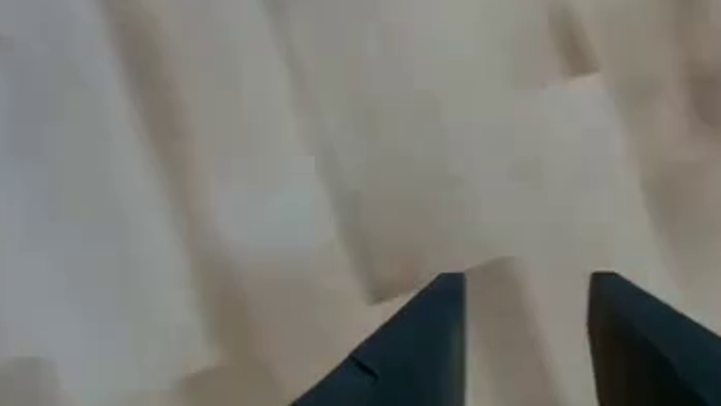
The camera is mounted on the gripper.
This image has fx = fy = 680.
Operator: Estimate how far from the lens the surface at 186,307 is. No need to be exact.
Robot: 20 cm
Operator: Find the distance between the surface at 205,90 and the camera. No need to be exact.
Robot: 20 cm
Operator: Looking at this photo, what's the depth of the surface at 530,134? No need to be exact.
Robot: 20 cm
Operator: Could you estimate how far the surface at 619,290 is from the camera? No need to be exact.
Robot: 9 cm
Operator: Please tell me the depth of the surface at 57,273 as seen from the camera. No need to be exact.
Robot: 20 cm
